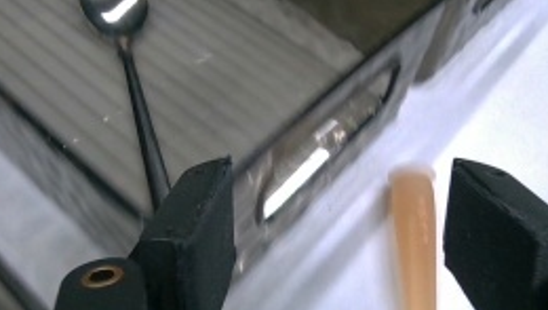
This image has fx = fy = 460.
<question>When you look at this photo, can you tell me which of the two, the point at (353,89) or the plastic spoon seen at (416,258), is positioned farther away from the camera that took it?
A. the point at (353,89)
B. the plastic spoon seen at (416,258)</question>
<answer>B.</answer>
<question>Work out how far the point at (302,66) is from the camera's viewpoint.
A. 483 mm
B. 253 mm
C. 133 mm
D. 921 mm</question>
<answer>B.</answer>
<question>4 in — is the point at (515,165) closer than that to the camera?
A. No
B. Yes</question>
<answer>A.</answer>
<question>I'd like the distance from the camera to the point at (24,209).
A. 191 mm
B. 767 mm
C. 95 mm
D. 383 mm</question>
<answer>A.</answer>
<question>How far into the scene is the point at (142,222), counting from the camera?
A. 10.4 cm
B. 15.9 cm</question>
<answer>A.</answer>
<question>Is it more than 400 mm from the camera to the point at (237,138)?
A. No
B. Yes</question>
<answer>A.</answer>
